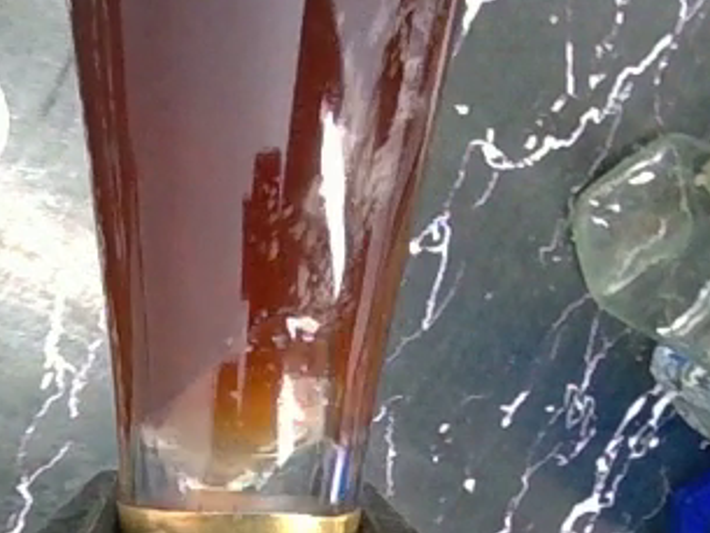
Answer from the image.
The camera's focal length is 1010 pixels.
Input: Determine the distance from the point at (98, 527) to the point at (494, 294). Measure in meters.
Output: About 0.26 meters.
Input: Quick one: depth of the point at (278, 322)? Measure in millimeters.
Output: About 103 millimeters.
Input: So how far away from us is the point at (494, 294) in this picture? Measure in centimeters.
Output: About 36 centimeters.
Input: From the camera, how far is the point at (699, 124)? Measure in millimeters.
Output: About 379 millimeters.
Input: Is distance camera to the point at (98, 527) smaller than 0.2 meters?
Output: Yes.
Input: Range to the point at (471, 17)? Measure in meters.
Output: About 0.31 meters.
